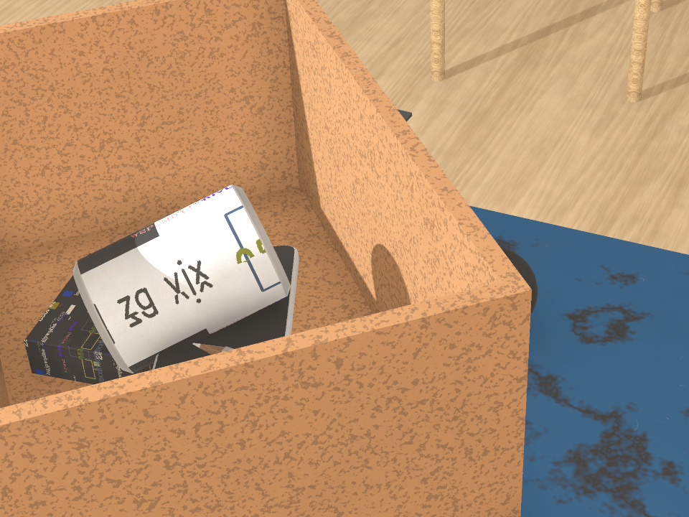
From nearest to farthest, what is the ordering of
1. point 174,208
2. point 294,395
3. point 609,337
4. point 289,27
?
point 294,395
point 609,337
point 289,27
point 174,208

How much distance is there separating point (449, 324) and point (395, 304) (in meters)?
0.200

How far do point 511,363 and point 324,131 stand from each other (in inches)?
11.62

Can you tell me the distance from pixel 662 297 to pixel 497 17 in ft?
6.628

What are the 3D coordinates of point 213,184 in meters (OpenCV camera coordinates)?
(-0.096, -0.054, 0.989)

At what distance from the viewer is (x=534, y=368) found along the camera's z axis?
84.8cm

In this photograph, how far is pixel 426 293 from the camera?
0.761 m

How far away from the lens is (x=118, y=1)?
2.987 meters

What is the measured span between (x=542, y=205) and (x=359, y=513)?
5.422 ft

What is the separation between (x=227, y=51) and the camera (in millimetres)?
931

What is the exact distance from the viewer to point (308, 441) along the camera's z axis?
0.642 m

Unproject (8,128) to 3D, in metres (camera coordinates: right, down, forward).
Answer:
(-0.227, -0.087, 0.910)

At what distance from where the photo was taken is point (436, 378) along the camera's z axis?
646 millimetres

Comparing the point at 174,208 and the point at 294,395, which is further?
the point at 174,208

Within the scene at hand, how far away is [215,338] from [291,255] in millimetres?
104

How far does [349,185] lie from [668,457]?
26.1 cm

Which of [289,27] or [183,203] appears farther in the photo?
[183,203]

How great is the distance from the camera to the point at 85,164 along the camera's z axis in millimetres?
944

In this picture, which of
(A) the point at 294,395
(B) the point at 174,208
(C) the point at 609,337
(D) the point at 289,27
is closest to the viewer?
(A) the point at 294,395

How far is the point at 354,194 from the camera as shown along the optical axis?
862mm

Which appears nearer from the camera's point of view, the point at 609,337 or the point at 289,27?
the point at 609,337

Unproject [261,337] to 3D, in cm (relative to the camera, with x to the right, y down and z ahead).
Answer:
(-4.8, 4.6, 78.4)

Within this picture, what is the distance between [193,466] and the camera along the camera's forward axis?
0.627m
